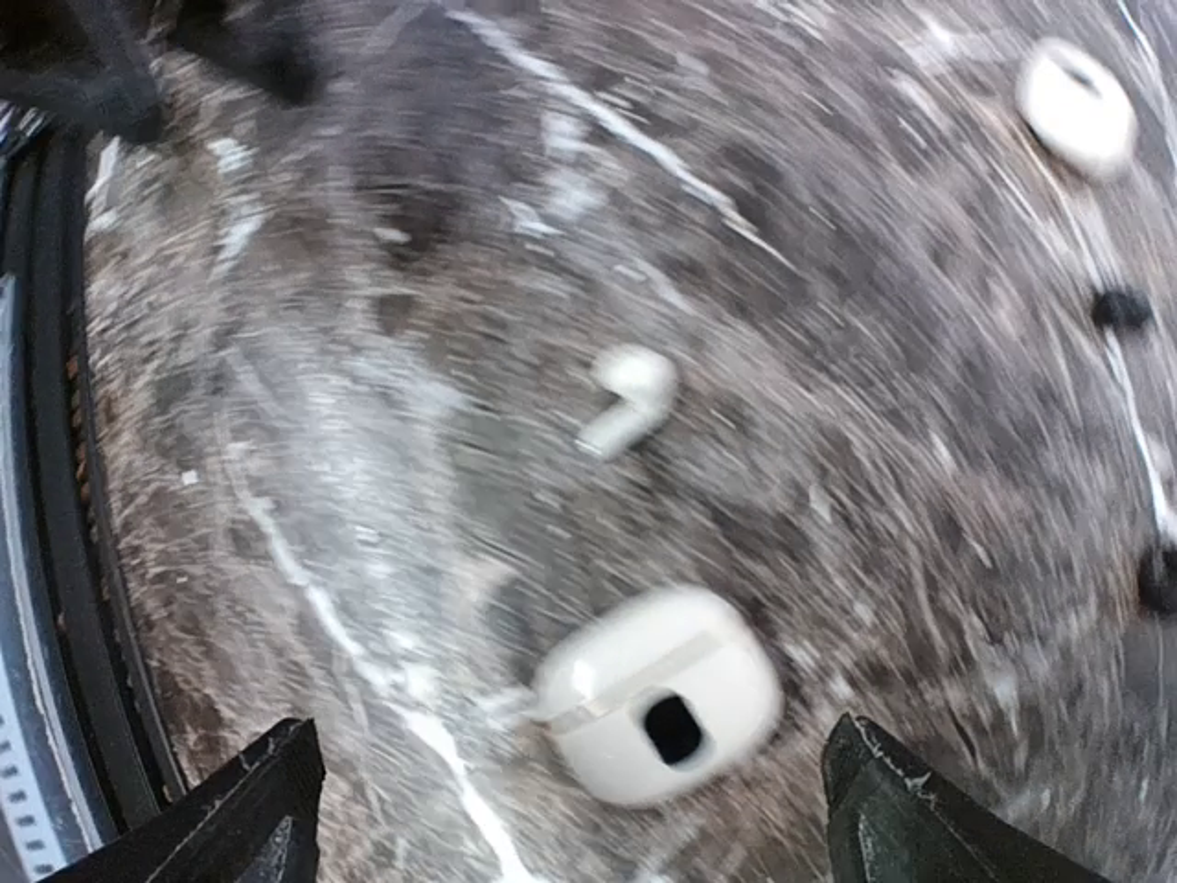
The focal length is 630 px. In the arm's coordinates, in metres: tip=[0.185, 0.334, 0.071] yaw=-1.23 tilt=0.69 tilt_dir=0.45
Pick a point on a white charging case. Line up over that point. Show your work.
White charging case: pixel (659, 694)
Where the gripper would land: (591, 716)
Offset right in the picture ~ 0.016 m
Offset up in the picture ~ 0.005 m
Picture right, in the arm's axes = (cos(yaw), sin(yaw)) = (cos(-1.23), sin(-1.23)) = (0.334, -0.942)
Picture up, in the arm's axes = (-sin(yaw), cos(yaw)) = (0.942, 0.334)
Move = offset right * picture right + offset up * picture up = 0.016 * (0.334, -0.942) + 0.005 * (0.942, 0.334) = (0.010, -0.013) m
Goal = tip + move = (0.185, 0.334) + (0.010, -0.013) = (0.195, 0.321) m
Distance to move = sqrt(0.010**2 + (-0.013)**2) = 0.016 m
Lined up already (within 0.02 m)? 0.016 < 0.02, so yes
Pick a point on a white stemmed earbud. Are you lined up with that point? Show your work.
White stemmed earbud: pixel (639, 376)
Where the gripper would land: (591, 716)
Offset right in the picture ~ 0.012 m
Offset up in the picture ~ 0.083 m
Picture right, in the arm's axes = (cos(yaw), sin(yaw)) = (cos(-1.23), sin(-1.23)) = (0.334, -0.942)
Picture up, in the arm's axes = (-sin(yaw), cos(yaw)) = (0.942, 0.334)
Move = offset right * picture right + offset up * picture up = 0.012 * (0.334, -0.942) + 0.083 * (0.942, 0.334) = (0.082, 0.016) m
Goal = tip + move = (0.185, 0.334) + (0.082, 0.016) = (0.267, 0.350) m
Distance to move = sqrt(0.082**2 + 0.016**2) = 0.084 m
Lined up (within 0.02 m)? 0.084 >= 0.02, so no
